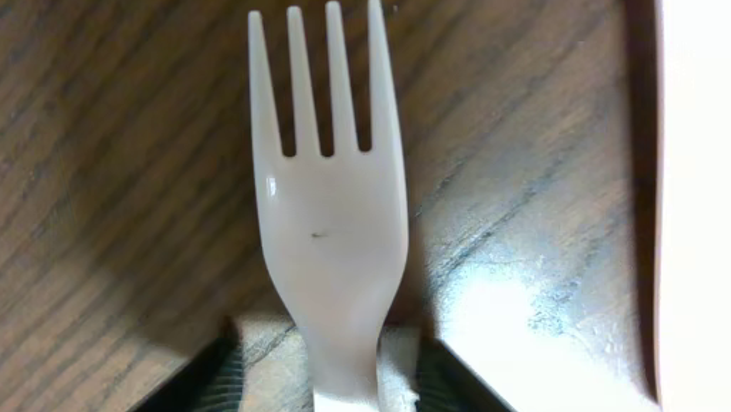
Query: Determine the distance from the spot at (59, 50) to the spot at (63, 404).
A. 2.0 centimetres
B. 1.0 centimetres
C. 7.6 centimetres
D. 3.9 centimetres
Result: C
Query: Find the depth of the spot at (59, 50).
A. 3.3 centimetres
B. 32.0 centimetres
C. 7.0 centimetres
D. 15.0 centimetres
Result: C
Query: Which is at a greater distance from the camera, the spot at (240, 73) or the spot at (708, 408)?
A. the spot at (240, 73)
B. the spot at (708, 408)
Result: B
